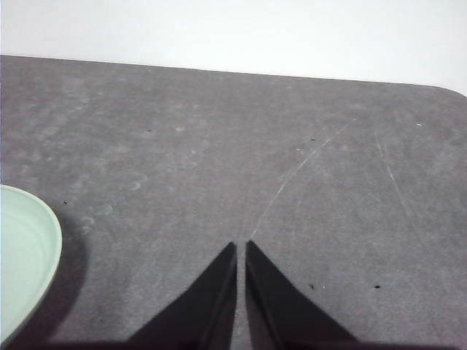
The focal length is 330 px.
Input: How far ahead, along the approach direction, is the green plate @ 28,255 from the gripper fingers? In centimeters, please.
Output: 11.3 centimeters or so.
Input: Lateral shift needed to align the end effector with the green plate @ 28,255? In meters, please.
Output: Should be 0.165 meters to the left.
